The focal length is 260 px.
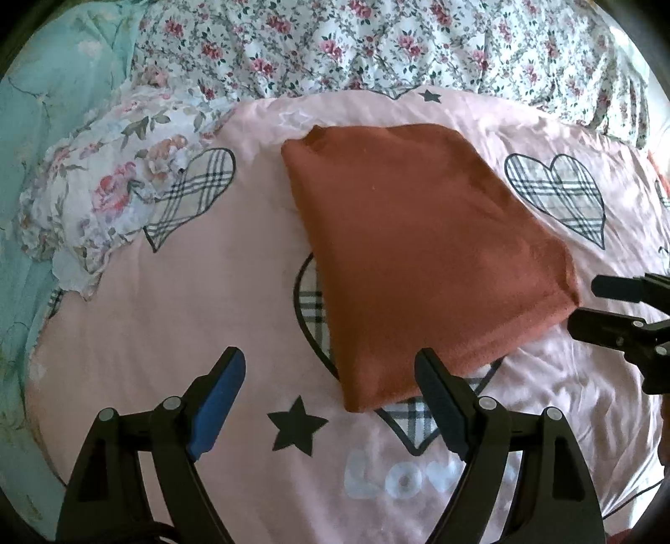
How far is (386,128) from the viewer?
29.4 cm

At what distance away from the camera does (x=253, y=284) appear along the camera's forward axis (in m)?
0.24

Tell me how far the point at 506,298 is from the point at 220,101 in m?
0.59

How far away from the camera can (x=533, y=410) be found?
0.15 metres

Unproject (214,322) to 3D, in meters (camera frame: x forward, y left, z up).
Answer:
(0.227, 0.111, -0.040)

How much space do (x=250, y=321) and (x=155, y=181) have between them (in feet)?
1.14

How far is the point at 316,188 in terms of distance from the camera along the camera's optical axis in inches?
9.22

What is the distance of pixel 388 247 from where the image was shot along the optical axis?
19.5cm

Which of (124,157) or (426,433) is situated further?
(124,157)

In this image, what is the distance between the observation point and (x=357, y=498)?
5.34 inches

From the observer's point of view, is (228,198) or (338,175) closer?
(338,175)

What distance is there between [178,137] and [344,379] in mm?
480

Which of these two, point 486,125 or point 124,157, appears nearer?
point 124,157

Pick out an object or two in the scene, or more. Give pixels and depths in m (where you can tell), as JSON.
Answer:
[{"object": "floral pillow", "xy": [105, 197]}, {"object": "floral quilt", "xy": [377, 46]}, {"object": "pink bedspread", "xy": [201, 301], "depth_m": 0.240}, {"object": "rust-orange garment", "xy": [423, 251], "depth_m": 0.191}]

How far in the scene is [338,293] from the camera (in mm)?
181

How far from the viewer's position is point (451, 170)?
24.3cm

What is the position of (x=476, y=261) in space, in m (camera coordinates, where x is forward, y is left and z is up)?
(0.184, -0.118, 0.015)

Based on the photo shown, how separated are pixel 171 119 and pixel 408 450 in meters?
0.58
